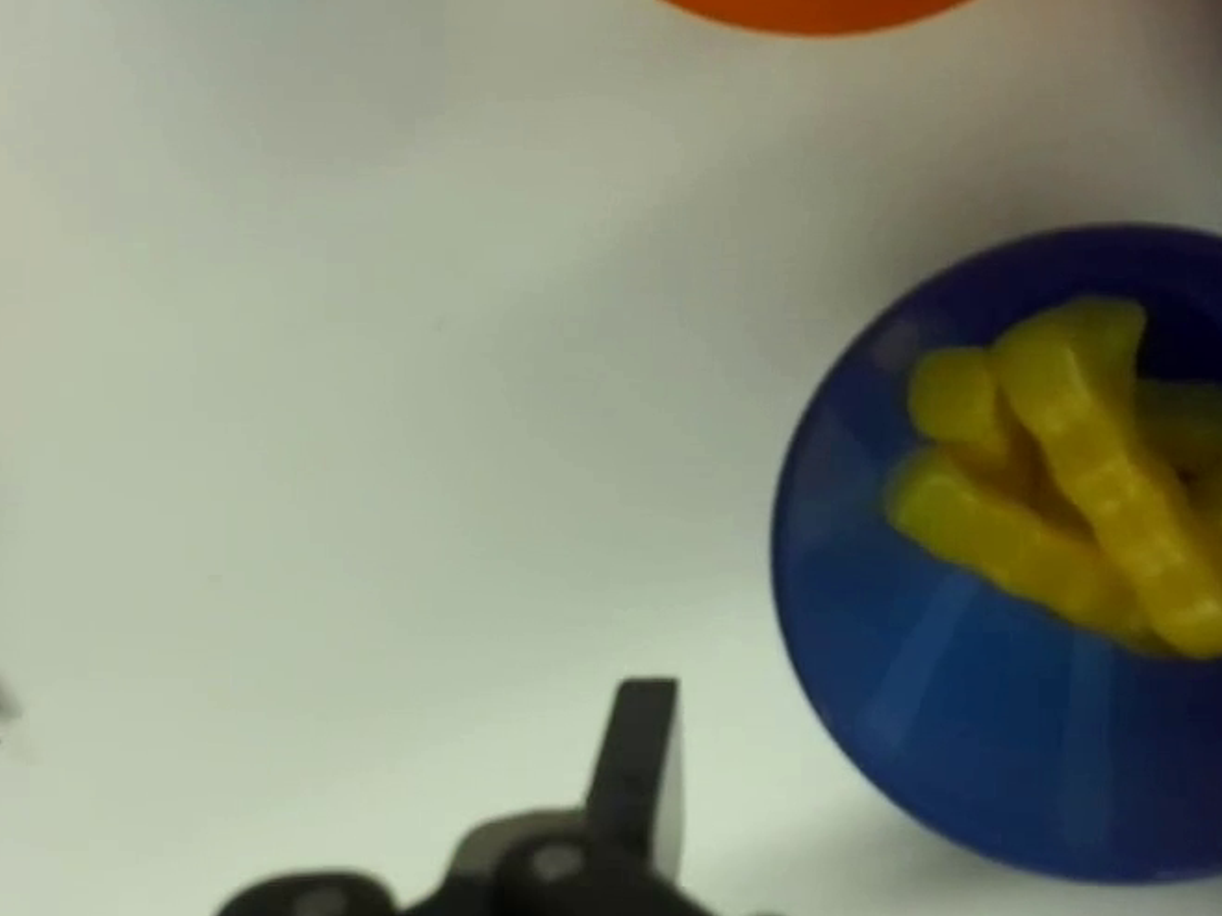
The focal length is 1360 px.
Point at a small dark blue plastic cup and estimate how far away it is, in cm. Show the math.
Pixel: (1106, 764)
Opposite edges: (1127, 227), (1127, 881)
Size in pixels = 881 - 227 = 654 px
Physical size ≈ 7.6 cm
Depth = focal length * physical size / size in pixels = 1360 * 7.6 / 654 = 15.8 cm
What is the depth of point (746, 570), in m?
0.250
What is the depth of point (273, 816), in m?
0.294
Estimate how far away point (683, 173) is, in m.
0.228
